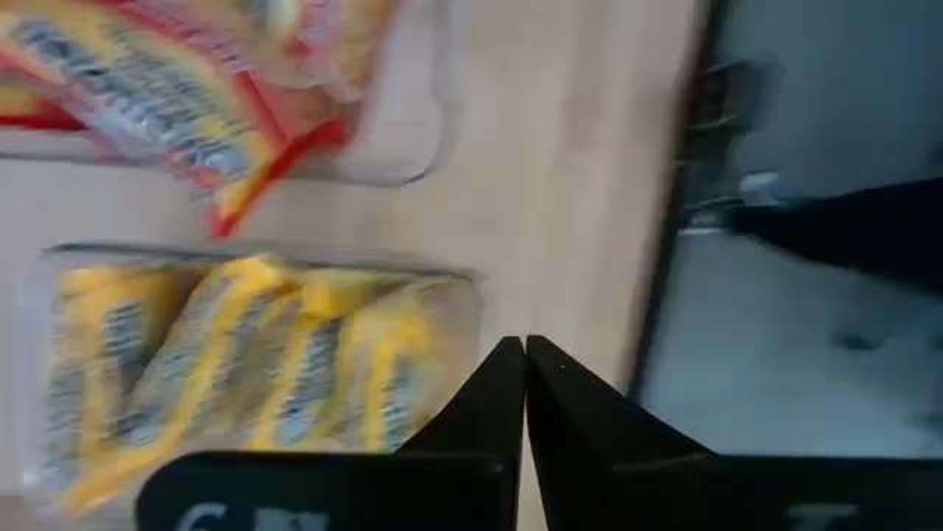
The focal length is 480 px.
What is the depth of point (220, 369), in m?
0.252
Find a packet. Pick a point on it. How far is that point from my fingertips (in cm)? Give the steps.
Where the fingertips would meet: pixel (520, 354), depth: about 11.0 cm
Packet: pixel (179, 415), depth: about 25.3 cm
Forward = object depth - fingertip depth = 25.3 - 11.0 = 14.3 cm
Right of the fingertips: about -16.9 cm
Down from the fingertips: about 5.8 cm
Distance = sqrt(forward^2 + right^2 + down^2) = sqrt(14.3^2 + (-16.9)^2 + 5.8^2) = 22.9 cm
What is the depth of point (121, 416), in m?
0.246
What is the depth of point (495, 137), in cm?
36.4
